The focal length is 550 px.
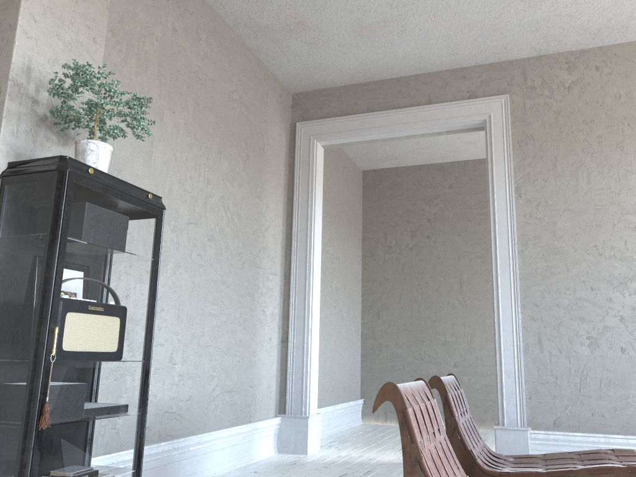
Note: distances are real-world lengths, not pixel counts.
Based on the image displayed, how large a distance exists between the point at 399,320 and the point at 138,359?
5.01 meters

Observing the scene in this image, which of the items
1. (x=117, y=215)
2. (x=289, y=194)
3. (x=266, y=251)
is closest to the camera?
(x=117, y=215)

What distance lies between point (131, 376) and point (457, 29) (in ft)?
11.5

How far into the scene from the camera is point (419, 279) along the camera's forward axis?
22.8 ft

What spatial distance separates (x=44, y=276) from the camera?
5.97ft

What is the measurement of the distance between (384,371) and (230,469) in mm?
3254

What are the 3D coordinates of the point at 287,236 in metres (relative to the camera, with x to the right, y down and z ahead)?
(-0.50, -0.02, 5.06)

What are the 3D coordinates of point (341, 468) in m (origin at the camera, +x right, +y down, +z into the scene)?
(0.00, 1.67, 4.00)

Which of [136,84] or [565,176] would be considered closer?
[136,84]

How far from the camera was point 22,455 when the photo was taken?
170cm

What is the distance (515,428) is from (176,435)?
2.39m

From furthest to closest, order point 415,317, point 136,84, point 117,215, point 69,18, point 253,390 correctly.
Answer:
point 415,317 > point 253,390 > point 136,84 > point 69,18 > point 117,215

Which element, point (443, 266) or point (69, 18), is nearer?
point (69, 18)

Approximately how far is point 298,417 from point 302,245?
4.85ft

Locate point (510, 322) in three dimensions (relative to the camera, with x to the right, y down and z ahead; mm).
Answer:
(1299, 649, 4242)

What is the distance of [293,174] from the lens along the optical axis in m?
5.17

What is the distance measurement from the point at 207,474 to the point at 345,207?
12.5 ft

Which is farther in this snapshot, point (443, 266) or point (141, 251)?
point (443, 266)

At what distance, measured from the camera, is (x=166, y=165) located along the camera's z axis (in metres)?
3.44

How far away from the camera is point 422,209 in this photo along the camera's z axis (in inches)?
281

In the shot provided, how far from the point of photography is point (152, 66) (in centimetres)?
336

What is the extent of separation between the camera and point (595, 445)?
388cm

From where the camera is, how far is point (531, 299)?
4.25m
